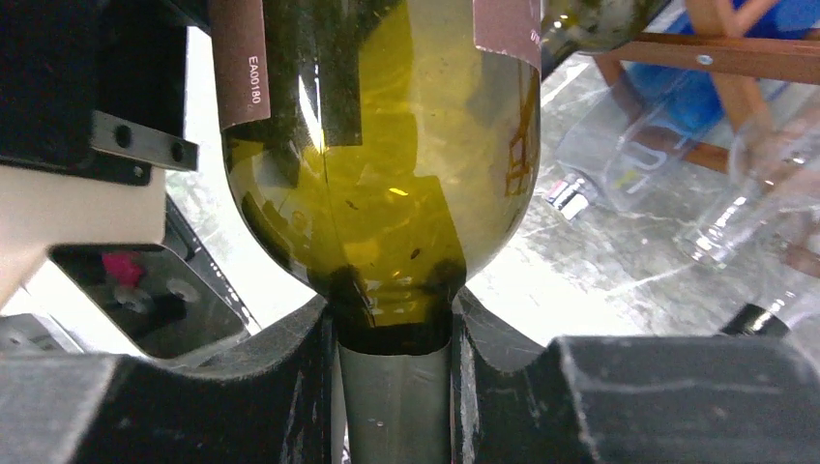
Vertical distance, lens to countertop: 41.5 cm
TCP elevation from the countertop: 26.9 cm
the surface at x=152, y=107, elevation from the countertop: 31.1 cm
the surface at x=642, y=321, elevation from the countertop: 0.0 cm
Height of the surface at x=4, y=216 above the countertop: 34.5 cm
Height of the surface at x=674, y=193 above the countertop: 0.0 cm
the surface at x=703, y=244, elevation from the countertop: 14.0 cm
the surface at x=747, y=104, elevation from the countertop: 13.5 cm
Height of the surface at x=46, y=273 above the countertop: 33.6 cm
